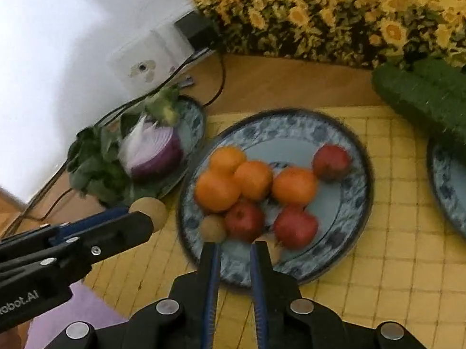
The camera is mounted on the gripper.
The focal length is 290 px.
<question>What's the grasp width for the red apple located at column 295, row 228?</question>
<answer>1.2 inches</answer>
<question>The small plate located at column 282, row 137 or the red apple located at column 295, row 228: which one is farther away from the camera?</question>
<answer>The small plate</answer>
